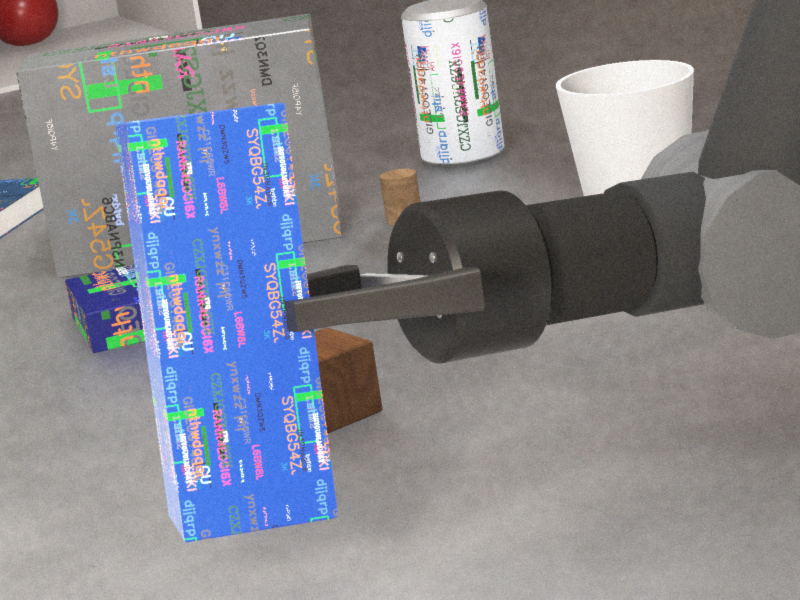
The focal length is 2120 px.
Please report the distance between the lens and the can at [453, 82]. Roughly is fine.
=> 162 cm
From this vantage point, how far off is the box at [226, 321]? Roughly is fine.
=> 91 cm
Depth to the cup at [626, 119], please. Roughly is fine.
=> 136 cm
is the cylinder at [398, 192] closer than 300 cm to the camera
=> Yep
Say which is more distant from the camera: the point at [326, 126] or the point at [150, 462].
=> The point at [326, 126]
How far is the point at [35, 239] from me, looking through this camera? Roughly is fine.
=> 161 cm
